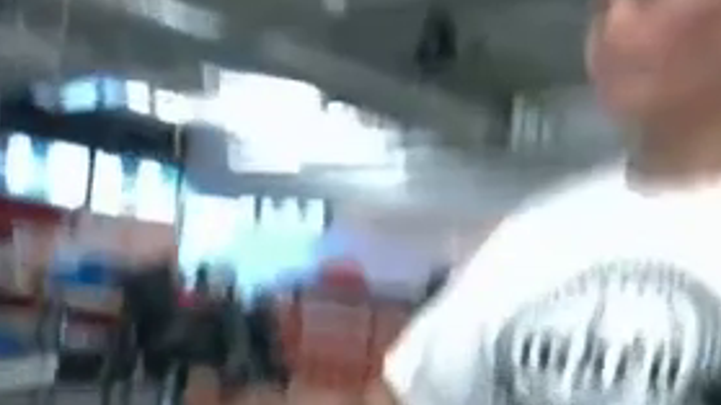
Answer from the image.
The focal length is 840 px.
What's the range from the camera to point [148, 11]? 4.75 m.
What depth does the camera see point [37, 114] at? 4.70 m.
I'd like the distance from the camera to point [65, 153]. 4.75 m.
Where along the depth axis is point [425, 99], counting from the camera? 5.24 m.
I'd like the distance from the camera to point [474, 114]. 5.24 m.
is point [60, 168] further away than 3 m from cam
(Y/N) Y.
